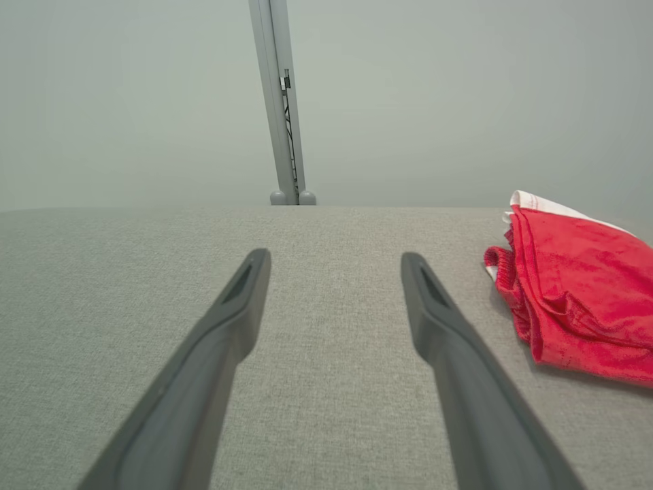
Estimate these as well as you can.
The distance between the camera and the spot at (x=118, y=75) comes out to 68.4 cm.
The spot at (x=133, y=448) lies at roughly 5.4 cm from the camera.
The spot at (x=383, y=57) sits 58.3 cm from the camera.
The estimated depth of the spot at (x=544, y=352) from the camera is 20.7 cm.
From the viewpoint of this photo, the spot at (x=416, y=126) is 64.4 cm away.
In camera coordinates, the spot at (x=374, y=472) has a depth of 18.2 cm.
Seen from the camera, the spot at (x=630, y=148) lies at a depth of 59.0 cm.
